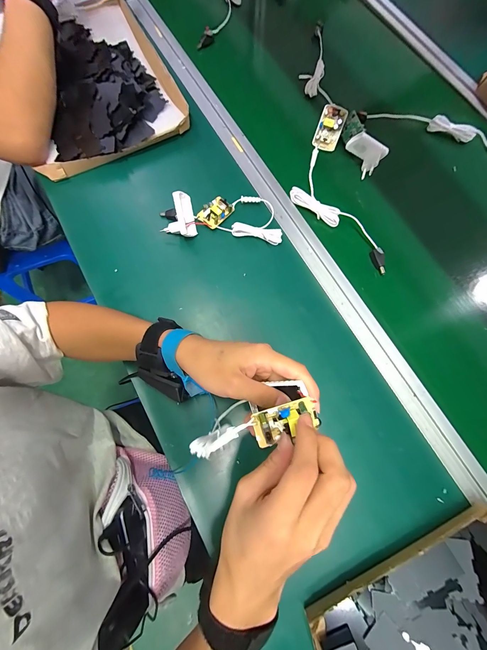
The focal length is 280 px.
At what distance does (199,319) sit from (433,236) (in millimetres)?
552

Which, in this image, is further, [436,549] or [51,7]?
[51,7]

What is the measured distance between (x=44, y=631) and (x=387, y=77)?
138.4cm

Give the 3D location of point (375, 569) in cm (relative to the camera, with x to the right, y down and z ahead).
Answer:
(14.7, 27.2, 30.8)

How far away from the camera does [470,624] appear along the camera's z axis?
0.927ft

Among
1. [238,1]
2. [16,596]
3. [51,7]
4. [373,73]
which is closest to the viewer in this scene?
[16,596]

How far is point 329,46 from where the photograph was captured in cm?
82.9

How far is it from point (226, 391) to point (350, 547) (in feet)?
0.856

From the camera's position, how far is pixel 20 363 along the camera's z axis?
0.292 m

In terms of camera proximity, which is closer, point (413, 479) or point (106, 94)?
point (413, 479)

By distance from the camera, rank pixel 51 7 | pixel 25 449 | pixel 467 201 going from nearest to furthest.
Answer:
pixel 25 449 → pixel 51 7 → pixel 467 201

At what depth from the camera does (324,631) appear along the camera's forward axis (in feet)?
0.970

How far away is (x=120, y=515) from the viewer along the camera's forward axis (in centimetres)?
35.4

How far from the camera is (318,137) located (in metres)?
0.465

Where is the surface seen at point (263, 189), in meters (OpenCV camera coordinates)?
(0.032, -0.219, 0.448)

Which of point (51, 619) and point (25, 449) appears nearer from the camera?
point (51, 619)

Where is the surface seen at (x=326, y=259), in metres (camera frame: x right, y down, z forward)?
(0.126, -0.100, 0.422)

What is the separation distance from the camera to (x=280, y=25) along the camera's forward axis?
2.549 ft

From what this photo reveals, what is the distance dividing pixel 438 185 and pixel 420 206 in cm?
4.6

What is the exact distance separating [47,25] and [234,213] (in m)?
0.400

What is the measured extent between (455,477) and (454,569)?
0.307 ft

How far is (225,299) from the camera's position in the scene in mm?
407

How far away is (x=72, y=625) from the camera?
232mm
